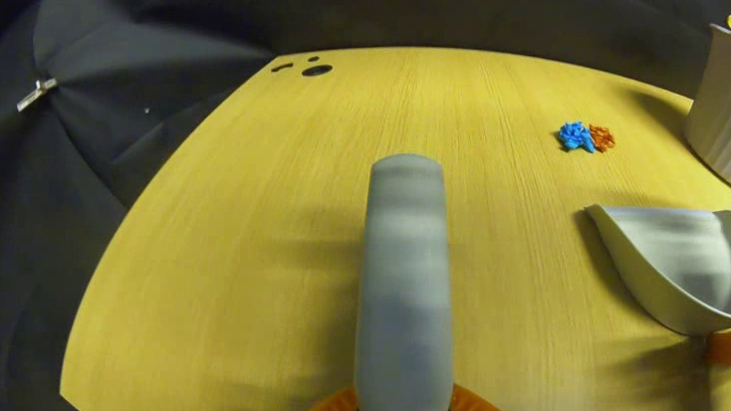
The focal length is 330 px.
Question: When you look at this picture and think about how far things are from the camera, which would you say is nearer, the spot at (375, 33) or the spot at (578, 197)?
[1] the spot at (578, 197) [2] the spot at (375, 33)
Answer: 1

Question: Compared with the spot at (240, 357), is the spot at (343, 243) farther from the camera?
[1] No [2] Yes
Answer: 2

Question: Of the spot at (642, 95) and the spot at (433, 325), which has the smaller depth?
[1] the spot at (433, 325) [2] the spot at (642, 95)
Answer: 1

Question: How far into the scene is the spot at (652, 125), counting from the camera?
[1] 10.5 centimetres [2] 18.4 centimetres [3] 32.5 centimetres [4] 5.9 centimetres
Answer: 3

